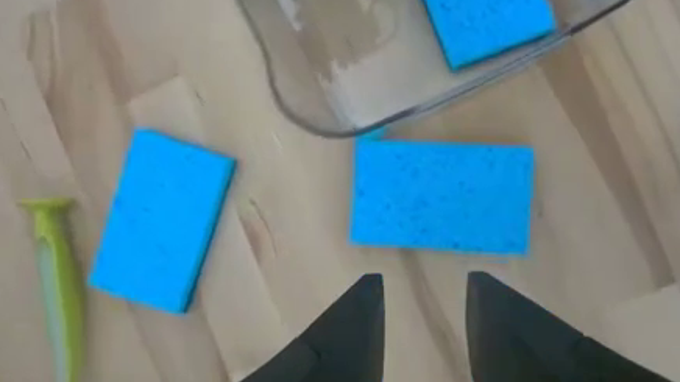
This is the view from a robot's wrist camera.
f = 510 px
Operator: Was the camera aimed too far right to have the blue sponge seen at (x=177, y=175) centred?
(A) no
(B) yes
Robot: (B) yes
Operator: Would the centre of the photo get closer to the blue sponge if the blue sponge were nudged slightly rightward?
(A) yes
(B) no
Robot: (A) yes
